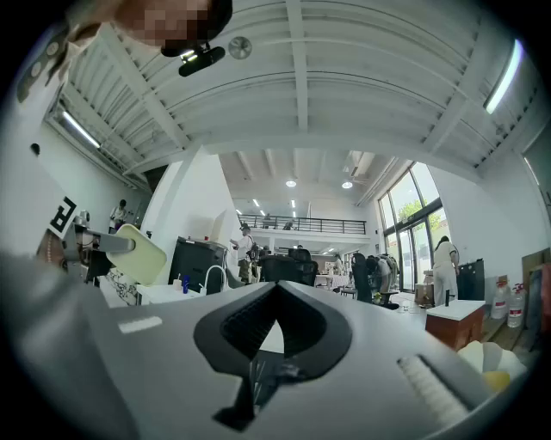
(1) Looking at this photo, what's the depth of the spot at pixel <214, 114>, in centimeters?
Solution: 130.8cm.
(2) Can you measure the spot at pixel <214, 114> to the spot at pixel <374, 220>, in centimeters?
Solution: They're about 647.1cm apart.
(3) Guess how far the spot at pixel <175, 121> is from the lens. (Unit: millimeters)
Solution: 1325mm from the camera.
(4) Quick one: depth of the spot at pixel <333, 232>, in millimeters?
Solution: It's about 5749mm away.
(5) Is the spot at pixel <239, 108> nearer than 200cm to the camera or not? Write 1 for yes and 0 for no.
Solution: 1
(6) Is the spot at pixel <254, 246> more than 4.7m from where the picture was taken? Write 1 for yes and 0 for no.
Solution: 0
